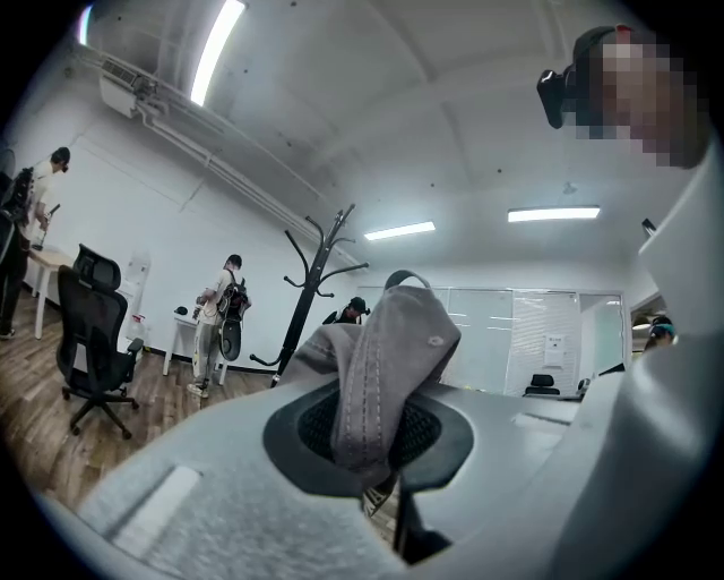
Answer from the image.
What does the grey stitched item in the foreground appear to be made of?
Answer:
Woven fabric
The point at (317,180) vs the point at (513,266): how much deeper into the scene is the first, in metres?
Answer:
That's about 0.57 metres.
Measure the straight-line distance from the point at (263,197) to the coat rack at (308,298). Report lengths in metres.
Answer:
Close to 2.67 metres.
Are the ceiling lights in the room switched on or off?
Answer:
The ceiling lights are switched on.
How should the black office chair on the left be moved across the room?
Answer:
It should be rolled gently on its base while being held by the backrest.
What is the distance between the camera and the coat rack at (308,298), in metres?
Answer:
Depth: 0.70 metres.
